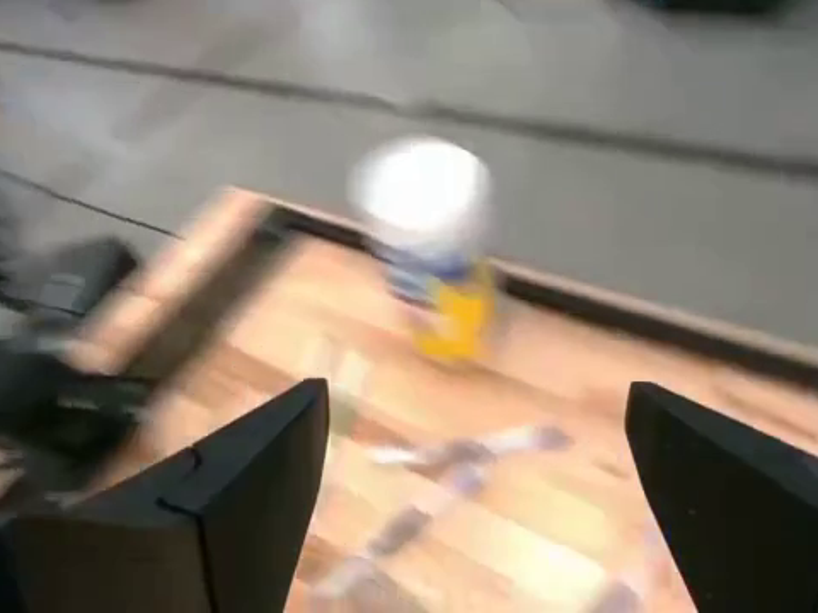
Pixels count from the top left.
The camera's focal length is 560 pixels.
Gripper pointing at the cup at (430, 232) with under 2 centimeters of offset from its axis? Reply YES or NO.
NO
would 10 centimeters of forward travel leave the gripper short of the cup at (430, 232)
Reply YES or NO.
YES
